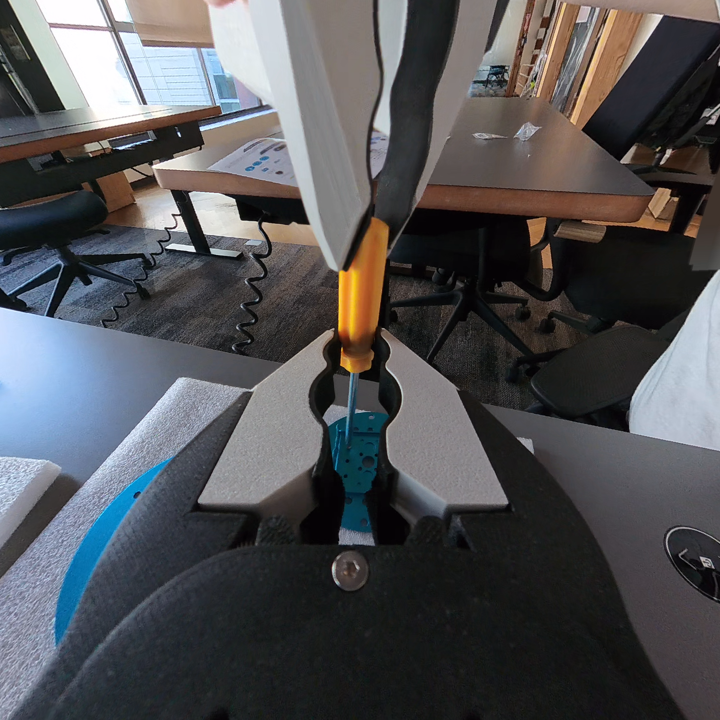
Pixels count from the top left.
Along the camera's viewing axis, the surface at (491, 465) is 0.072 metres out.
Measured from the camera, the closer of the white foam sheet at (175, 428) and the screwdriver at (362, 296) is the screwdriver.
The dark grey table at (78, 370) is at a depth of 0.277 metres.
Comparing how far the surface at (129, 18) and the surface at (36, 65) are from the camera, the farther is the surface at (129, 18).
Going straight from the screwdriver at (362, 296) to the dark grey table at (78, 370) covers 0.308 metres.
